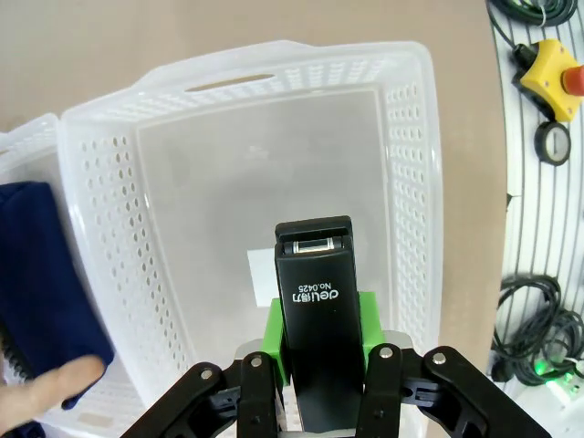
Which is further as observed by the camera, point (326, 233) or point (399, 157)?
point (399, 157)

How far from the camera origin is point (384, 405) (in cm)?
7.8

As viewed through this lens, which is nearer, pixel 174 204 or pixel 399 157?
pixel 399 157

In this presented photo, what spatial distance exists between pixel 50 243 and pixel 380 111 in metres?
0.295

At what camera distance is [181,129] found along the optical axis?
0.229 meters

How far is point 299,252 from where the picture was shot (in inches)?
4.48

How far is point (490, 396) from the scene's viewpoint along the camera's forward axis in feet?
0.242

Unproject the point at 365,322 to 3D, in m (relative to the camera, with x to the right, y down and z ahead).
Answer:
(0.028, 0.037, 0.120)

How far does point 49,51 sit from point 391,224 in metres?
0.334

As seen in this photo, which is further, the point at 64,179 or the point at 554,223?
the point at 554,223

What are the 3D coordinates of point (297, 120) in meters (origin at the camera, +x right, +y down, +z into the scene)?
(0.003, -0.072, 0.225)

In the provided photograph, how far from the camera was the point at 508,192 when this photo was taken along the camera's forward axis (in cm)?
36.4

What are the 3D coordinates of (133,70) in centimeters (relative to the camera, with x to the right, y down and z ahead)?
(-12.4, -12.0, 21.9)

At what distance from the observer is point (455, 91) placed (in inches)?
8.40

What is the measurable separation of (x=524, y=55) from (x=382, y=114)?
25.6cm

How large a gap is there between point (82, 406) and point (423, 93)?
0.423 m

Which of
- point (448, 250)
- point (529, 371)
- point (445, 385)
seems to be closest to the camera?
point (445, 385)

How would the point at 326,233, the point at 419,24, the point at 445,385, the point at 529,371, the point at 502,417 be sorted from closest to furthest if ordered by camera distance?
the point at 502,417
the point at 445,385
the point at 326,233
the point at 419,24
the point at 529,371

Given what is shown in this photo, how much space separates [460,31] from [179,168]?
0.790ft

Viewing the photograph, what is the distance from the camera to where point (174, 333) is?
26.6 centimetres

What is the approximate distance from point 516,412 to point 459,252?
0.201 meters

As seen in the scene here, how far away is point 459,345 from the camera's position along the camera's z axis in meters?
0.275

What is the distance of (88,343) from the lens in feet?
0.863
